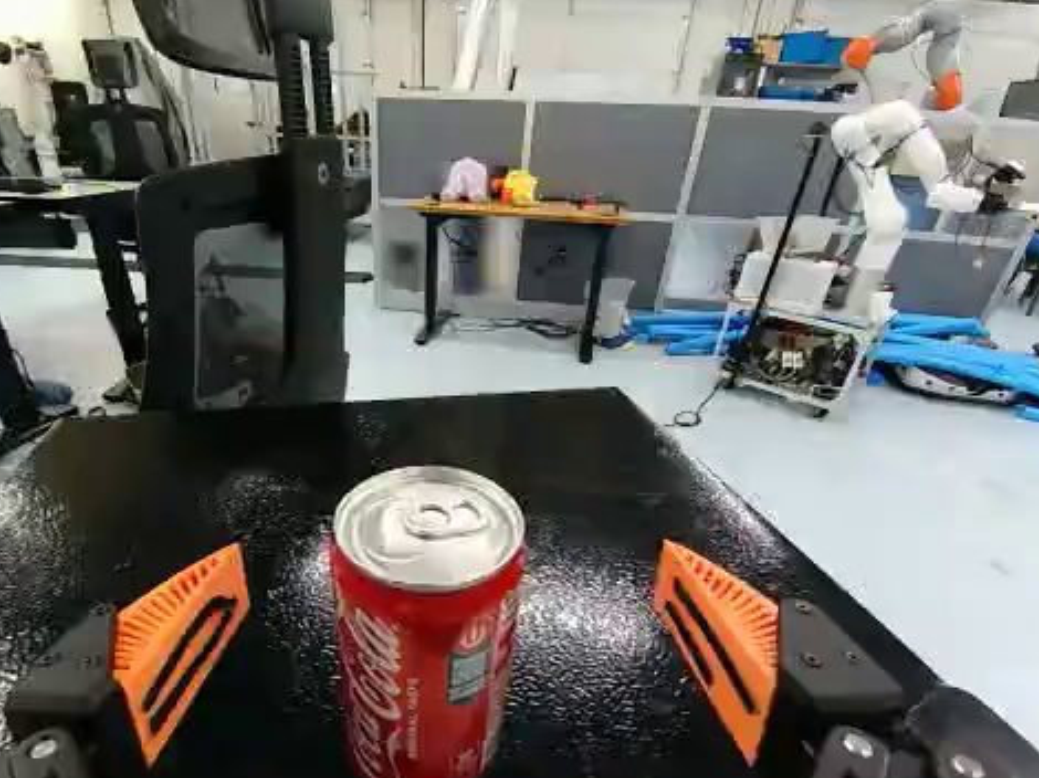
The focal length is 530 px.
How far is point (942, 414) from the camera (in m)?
2.426
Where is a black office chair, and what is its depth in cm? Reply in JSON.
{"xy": [246, 279], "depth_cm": 56.7}
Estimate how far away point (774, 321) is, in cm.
236.1
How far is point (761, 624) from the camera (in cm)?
13.7
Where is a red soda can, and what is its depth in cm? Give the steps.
Pixel: (427, 666)
Edges: (337, 636), (513, 636)
Apparent size = 513 − 337 = 176 px
Actual size ≈ 5.2 cm
Depth = focal length × actual size ÷ apparent size = 530 × 5.2 ÷ 176 = 15.7 cm
